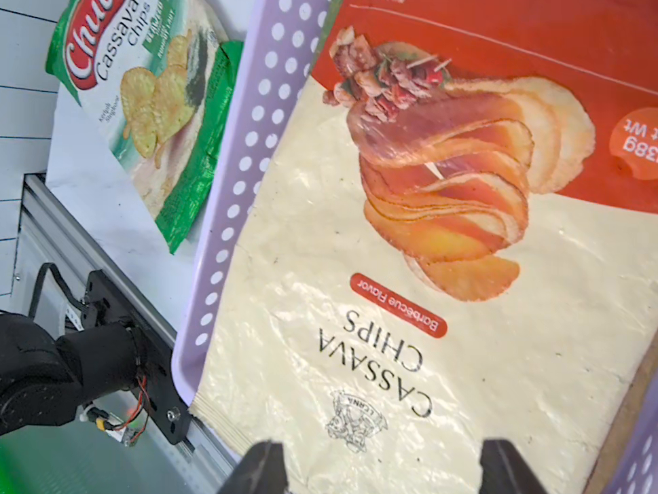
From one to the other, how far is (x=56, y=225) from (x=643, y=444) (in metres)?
0.636

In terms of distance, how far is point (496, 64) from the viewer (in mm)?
184

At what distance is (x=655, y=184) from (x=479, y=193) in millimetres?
67

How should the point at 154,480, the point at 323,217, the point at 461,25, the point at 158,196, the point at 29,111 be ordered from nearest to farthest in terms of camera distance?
1. the point at 461,25
2. the point at 323,217
3. the point at 158,196
4. the point at 154,480
5. the point at 29,111

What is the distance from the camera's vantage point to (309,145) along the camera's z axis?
0.231 meters

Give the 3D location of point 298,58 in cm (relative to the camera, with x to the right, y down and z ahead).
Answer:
(-1.7, -10.3, 26.2)

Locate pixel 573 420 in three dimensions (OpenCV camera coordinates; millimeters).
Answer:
(99, 65, 179)

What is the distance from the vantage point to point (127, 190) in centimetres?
50.2

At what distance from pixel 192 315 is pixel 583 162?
23.8 cm

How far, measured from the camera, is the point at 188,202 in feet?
1.375

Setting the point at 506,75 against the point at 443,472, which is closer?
the point at 506,75

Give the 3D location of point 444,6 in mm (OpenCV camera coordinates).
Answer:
(53, -103, 195)

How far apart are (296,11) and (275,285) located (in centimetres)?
14.0

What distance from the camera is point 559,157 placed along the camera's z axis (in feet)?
0.575

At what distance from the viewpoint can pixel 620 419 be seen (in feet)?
0.590

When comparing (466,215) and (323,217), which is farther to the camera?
(323,217)

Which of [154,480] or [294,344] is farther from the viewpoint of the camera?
[154,480]

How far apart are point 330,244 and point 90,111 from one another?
40.3 cm

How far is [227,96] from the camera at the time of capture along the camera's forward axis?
1.203 ft

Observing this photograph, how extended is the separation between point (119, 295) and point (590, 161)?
468 mm

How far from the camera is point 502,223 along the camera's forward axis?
188mm

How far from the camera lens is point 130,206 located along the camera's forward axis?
19.66 inches

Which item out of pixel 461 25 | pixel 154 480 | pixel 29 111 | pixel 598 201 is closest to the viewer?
pixel 598 201
